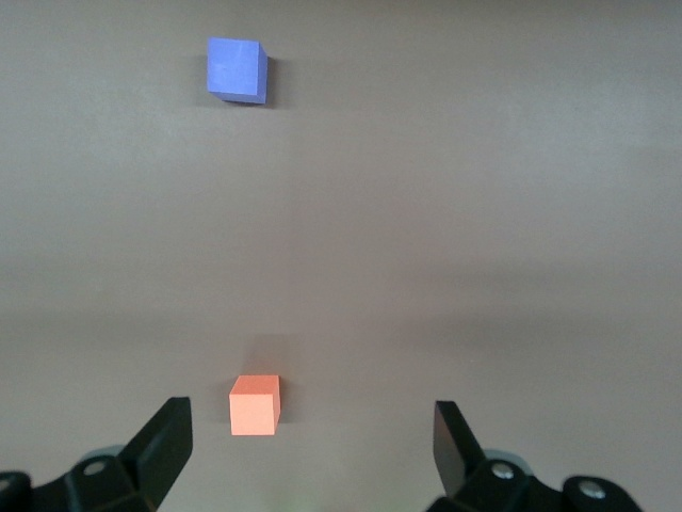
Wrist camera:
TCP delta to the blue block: 11.0 centimeters left, then 24.9 centimeters up, then 34.9 centimeters forward
